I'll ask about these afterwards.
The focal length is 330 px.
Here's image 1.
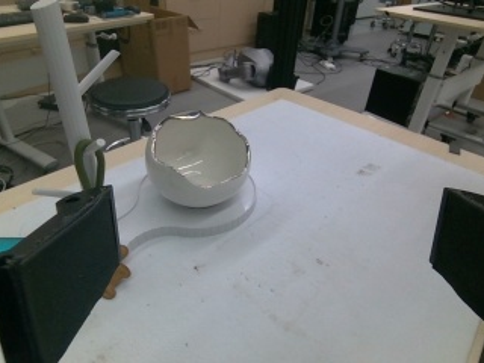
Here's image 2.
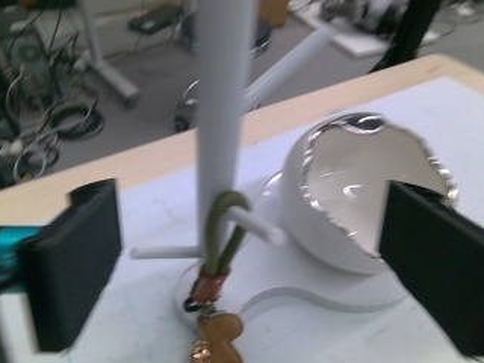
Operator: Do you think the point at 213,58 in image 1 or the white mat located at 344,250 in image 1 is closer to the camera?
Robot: white mat located at 344,250 in image 1
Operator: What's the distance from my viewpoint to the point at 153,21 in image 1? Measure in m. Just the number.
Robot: 2.12
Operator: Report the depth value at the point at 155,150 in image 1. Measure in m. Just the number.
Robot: 0.39
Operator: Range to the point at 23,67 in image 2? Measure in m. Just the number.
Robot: 1.27
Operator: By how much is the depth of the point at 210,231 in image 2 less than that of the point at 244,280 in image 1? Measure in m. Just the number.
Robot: 0.19
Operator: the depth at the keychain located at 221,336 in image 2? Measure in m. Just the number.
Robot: 0.24
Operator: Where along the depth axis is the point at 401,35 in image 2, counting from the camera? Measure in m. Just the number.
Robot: 1.34
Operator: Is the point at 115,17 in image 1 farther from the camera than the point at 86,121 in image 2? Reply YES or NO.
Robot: YES
